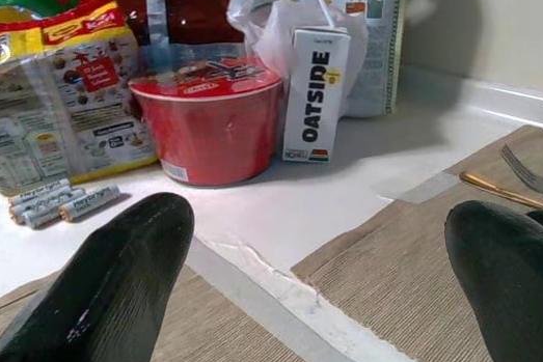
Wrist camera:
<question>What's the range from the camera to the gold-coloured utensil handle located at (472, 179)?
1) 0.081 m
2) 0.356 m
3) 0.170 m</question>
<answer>2)</answer>
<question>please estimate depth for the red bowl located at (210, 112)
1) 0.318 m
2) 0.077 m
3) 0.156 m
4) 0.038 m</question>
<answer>1)</answer>
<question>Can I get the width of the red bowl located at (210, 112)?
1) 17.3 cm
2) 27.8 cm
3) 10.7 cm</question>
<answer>3)</answer>
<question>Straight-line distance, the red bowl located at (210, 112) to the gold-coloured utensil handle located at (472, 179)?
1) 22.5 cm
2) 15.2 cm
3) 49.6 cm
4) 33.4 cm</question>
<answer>1)</answer>
